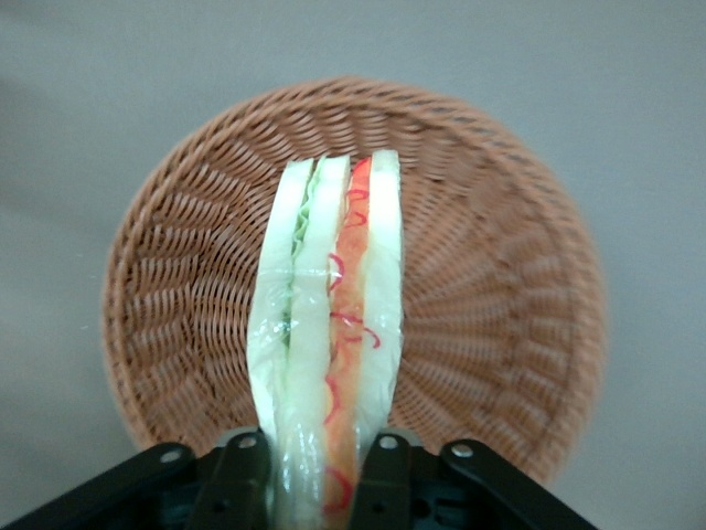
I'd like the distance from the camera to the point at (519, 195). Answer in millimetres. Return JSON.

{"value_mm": 235}

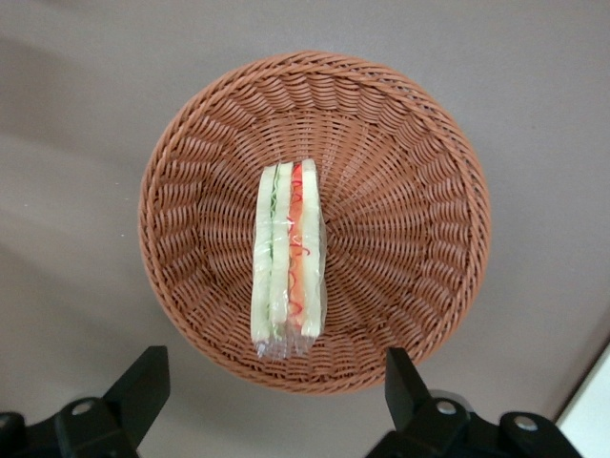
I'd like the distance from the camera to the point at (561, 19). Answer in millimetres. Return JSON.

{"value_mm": 301}

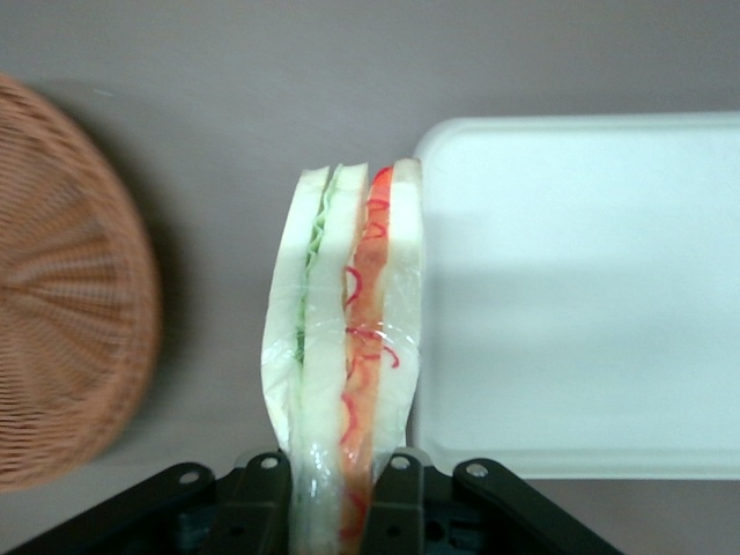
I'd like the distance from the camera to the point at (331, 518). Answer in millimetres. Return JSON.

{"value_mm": 111}

